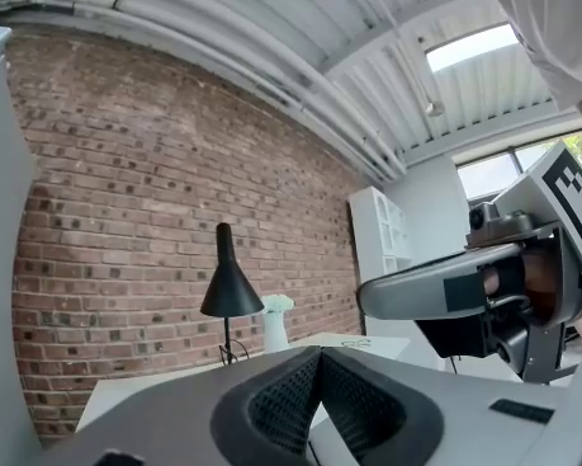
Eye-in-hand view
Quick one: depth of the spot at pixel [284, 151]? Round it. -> 1.5m
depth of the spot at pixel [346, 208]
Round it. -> 1.9m
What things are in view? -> Lamp, flowers in a vase, table, white cabinet, brick wall, robotic equipment
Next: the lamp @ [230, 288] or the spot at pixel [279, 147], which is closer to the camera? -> the lamp @ [230, 288]
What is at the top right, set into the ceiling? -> A bright skylight
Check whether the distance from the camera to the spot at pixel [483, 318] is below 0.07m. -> no
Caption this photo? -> A wide-angle view of a bright room with a brick wall, a table and robotic equipment.
